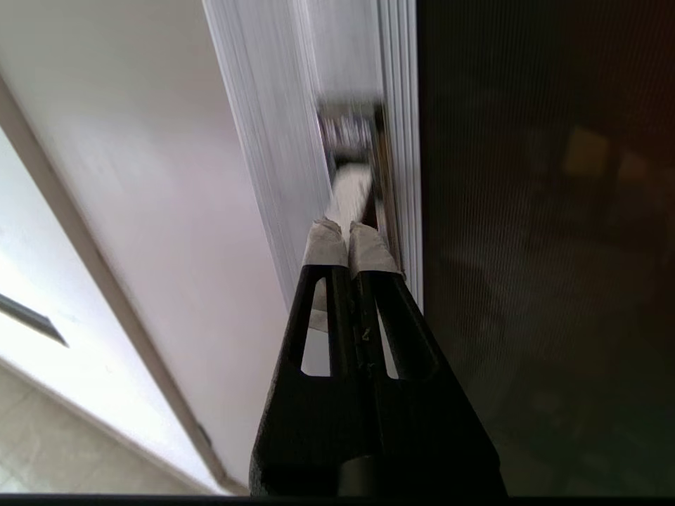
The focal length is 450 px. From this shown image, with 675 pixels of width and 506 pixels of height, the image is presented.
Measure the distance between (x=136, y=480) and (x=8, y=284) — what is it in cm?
85.3

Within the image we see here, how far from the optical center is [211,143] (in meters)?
0.55

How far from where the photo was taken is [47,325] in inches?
59.99

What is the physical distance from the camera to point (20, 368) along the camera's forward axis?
1.99 meters

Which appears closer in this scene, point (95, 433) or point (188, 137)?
point (188, 137)

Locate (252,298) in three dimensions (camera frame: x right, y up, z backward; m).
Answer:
(-0.134, -0.072, -0.704)

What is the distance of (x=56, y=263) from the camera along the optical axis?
96.7 cm

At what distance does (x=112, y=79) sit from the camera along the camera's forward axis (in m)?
0.56

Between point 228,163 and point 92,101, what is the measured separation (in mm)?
243

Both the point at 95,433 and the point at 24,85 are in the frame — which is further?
the point at 95,433

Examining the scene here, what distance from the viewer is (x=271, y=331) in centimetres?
72.8

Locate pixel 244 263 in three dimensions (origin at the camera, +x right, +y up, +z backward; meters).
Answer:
(-0.137, -0.016, -0.658)

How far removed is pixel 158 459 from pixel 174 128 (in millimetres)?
1452

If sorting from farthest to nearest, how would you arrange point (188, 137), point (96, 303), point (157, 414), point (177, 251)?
point (157, 414), point (96, 303), point (177, 251), point (188, 137)

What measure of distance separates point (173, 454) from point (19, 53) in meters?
1.27

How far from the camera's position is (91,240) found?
0.89 m

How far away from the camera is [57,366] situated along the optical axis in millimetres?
1594
